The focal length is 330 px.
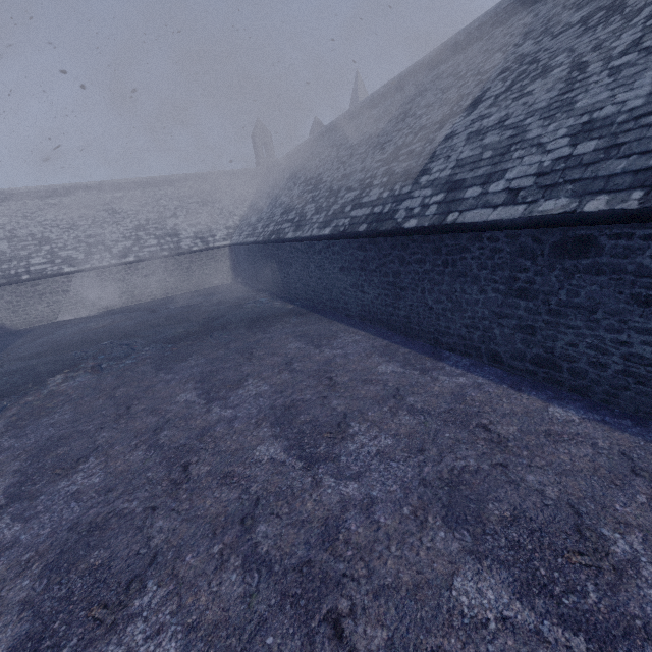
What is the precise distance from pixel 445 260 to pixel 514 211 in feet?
5.87

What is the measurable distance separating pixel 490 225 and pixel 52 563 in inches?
310

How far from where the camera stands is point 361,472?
14.8 feet

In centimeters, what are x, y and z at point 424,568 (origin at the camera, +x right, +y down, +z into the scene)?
(96, 237, 318)

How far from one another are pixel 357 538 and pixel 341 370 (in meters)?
4.25

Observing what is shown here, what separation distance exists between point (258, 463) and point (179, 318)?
12741 mm

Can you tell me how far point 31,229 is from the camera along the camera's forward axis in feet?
71.9

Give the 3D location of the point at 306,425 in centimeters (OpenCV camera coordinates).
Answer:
(-35, 176, 577)

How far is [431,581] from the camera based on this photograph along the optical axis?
3.07 m

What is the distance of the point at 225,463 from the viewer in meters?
5.14

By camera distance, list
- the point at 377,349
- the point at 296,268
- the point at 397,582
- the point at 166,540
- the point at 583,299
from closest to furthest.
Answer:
1. the point at 397,582
2. the point at 166,540
3. the point at 583,299
4. the point at 377,349
5. the point at 296,268

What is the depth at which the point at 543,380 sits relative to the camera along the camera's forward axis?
229 inches

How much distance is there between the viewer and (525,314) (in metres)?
5.77

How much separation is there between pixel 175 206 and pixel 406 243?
2394 cm

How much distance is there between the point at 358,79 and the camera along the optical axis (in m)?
40.2

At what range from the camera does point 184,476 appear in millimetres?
4996

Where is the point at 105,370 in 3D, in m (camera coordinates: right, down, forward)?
(-6.97, 1.40, 10.30)

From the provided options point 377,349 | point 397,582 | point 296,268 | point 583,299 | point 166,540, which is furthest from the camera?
point 296,268

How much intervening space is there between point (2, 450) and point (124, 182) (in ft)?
85.5

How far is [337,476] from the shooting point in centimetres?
450

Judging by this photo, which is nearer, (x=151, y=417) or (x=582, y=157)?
(x=582, y=157)

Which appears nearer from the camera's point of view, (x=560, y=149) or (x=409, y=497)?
(x=409, y=497)

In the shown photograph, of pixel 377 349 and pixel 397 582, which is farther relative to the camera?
pixel 377 349
